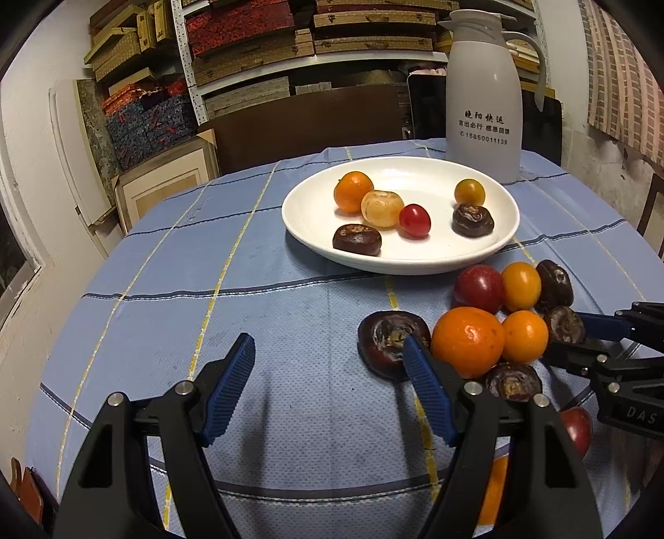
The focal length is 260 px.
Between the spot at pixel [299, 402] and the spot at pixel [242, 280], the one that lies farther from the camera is the spot at pixel [242, 280].
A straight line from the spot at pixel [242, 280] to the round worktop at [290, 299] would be 6.0 cm long.
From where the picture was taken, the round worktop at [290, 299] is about 20.9 cm away.
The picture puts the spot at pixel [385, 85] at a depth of 86.9 cm.
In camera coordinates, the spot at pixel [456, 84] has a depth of 27.2 cm.
